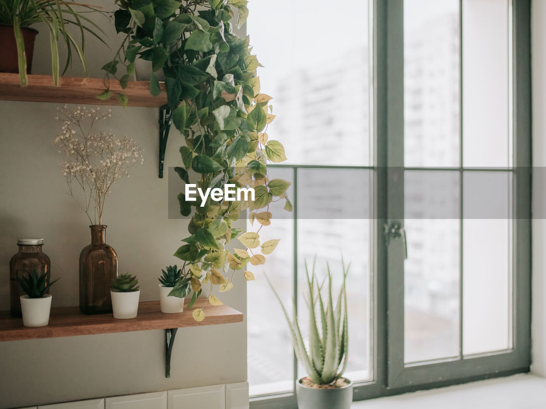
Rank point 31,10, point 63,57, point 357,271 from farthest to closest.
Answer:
point 357,271
point 63,57
point 31,10

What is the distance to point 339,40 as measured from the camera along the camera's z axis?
1971 millimetres

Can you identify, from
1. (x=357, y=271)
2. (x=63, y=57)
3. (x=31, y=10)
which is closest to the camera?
(x=31, y=10)

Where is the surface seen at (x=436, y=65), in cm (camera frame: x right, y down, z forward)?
(69, -59, 214)

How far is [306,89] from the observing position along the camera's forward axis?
1.92m

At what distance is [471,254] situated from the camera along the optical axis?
2.24 metres

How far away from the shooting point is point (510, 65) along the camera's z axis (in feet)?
7.52

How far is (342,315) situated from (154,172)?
910 millimetres

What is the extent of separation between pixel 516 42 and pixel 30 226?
212 centimetres

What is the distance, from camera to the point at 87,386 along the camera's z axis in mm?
1427

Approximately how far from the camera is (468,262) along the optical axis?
7.33 ft

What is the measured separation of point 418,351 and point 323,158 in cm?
89

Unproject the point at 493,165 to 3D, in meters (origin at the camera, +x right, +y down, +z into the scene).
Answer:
(0.98, -0.17, 2.27)

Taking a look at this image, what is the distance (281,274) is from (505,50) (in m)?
1.45

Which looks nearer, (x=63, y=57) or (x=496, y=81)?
(x=63, y=57)

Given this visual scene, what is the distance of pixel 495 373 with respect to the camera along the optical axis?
7.39ft

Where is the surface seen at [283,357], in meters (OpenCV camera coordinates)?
(0.04, 0.56, 1.88)

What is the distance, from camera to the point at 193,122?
4.08 ft

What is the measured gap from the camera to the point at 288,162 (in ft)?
6.17

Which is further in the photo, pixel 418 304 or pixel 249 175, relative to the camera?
pixel 418 304

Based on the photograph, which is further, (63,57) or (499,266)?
(499,266)

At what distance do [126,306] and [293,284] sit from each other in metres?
0.76

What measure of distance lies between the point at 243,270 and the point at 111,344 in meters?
0.43
